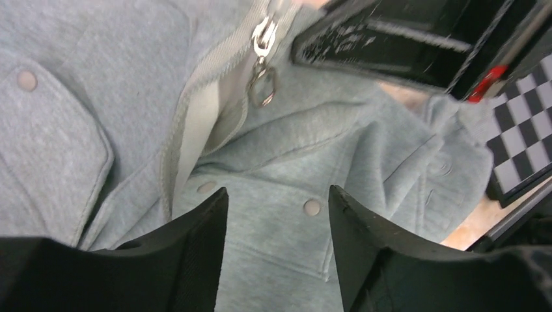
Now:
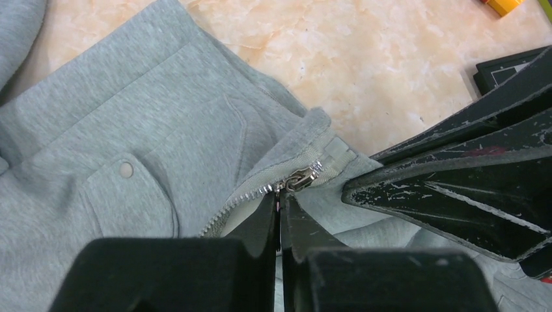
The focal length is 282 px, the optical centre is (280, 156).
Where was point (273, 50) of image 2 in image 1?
out of view
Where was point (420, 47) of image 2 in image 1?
out of view
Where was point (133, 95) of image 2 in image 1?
out of view
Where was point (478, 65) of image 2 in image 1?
out of view
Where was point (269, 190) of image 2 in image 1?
moved
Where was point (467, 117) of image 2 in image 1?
moved
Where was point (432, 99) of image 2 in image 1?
hidden
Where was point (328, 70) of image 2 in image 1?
out of view
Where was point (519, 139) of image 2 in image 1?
moved
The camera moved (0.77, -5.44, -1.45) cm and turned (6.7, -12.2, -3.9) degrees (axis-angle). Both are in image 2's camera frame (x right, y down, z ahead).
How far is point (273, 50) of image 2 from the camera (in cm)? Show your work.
Same point in image 1: out of view, so can't triangulate
Depth by eye ≈ 33.9 cm
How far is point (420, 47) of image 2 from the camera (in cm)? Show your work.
Same point in image 1: out of view, so can't triangulate
Depth by eye ≈ 36.7 cm
